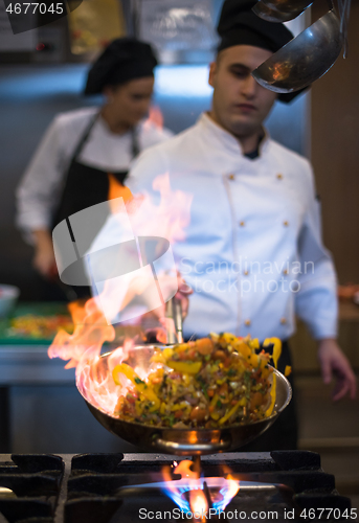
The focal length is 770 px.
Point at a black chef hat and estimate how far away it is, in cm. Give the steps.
Location: (120, 64)
Endpoints: (86, 84), (151, 48)
Size in the image = sqrt((151 - 86)**2 + (84 - 48)**2) = 74 px
Actual size ~ 23.9 cm
Depth = focal length * actual size / size in the image = 770 * 23.9 / 74 = 248.7 cm
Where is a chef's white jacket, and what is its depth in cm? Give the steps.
Location: (243, 235)
Endpoints: (182, 133), (316, 338)
Size in the image = sqrt((316 - 182)**2 + (338 - 133)**2) = 245 px
Actual size ~ 62.1 cm
Depth = focal length * actual size / size in the image = 770 * 62.1 / 245 = 195.2 cm
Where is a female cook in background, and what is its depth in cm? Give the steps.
Location: (88, 146)
Endpoints: (34, 264), (149, 46)
Size in the image = sqrt((149 - 34)**2 + (264 - 46)**2) = 246 px
Actual size ~ 89.2 cm
Depth = focal length * actual size / size in the image = 770 * 89.2 / 246 = 279.2 cm
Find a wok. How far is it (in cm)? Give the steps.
Location: (183, 435)
Endpoints: (89, 408), (265, 429)
Size in the image = sqrt((265 - 89)**2 + (429 - 408)**2) = 177 px
Actual size ~ 29.8 cm
Depth = focal length * actual size / size in the image = 770 * 29.8 / 177 = 129.6 cm
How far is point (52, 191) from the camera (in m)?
2.911
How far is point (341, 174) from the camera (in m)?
3.025
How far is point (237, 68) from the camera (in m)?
1.743
